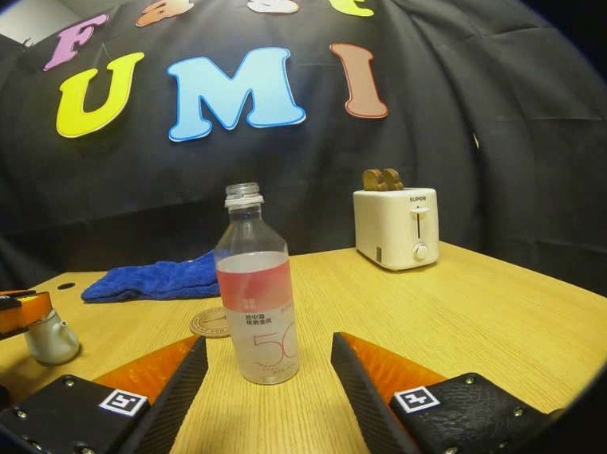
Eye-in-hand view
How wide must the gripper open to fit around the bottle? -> 2.0 inches
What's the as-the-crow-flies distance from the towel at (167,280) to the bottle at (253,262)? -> 14.3 inches
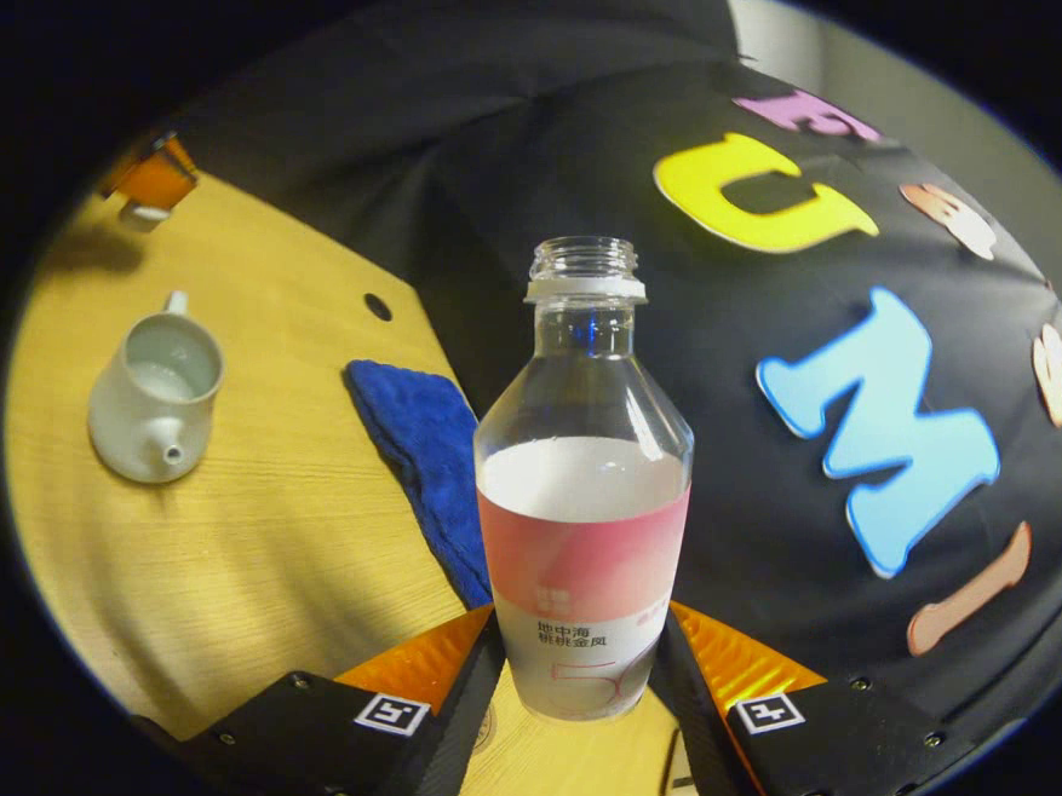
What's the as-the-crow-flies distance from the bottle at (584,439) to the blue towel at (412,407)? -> 12.7 inches
